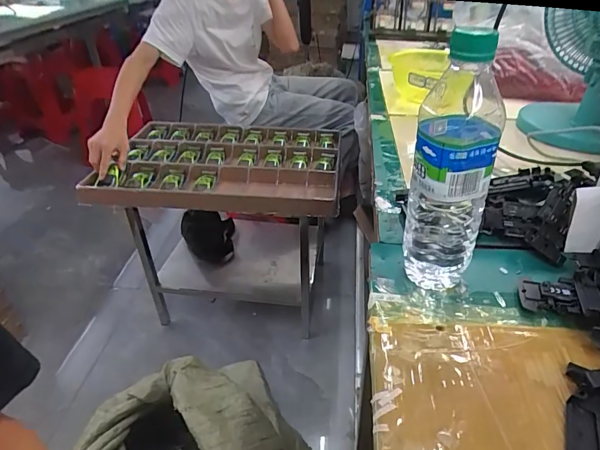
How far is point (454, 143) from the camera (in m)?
0.324
